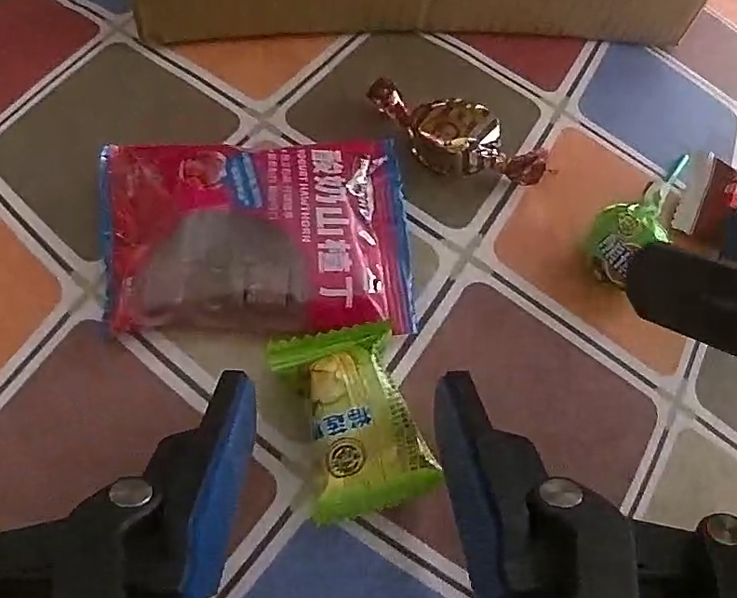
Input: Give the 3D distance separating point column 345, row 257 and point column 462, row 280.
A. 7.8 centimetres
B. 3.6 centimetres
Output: B
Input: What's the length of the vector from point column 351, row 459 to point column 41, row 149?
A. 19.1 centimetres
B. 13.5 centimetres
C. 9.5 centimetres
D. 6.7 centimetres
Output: B
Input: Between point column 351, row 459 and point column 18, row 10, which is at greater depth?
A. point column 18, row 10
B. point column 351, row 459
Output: A
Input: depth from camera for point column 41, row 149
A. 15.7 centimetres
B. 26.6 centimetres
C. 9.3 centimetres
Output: A
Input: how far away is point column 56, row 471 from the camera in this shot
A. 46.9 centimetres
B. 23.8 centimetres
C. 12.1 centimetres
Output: C
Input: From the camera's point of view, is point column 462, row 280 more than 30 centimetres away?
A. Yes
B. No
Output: B
